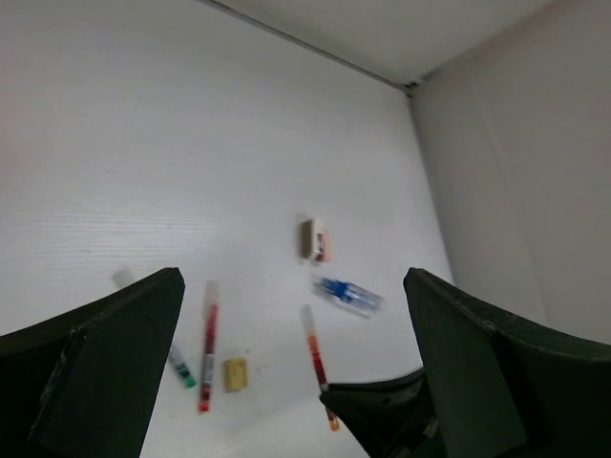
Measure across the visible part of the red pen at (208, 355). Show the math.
True size: about 11.8 cm
Edge pixels: (204, 412), (213, 300)
Size in pixels = sqrt((213 - 204)^2 + (412 - 300)^2) = 112 px
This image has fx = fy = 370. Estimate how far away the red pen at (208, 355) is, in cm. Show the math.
Depth = focal length * true size / size in pixels = 370 * 11.8 / 112 = 39.0 cm
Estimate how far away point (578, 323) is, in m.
0.74
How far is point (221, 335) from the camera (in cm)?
42.8
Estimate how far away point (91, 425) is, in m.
0.09
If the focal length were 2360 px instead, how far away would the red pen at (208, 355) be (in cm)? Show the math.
Depth = focal length * true size / size in pixels = 2360 * 11.8 / 112 = 248.6 cm
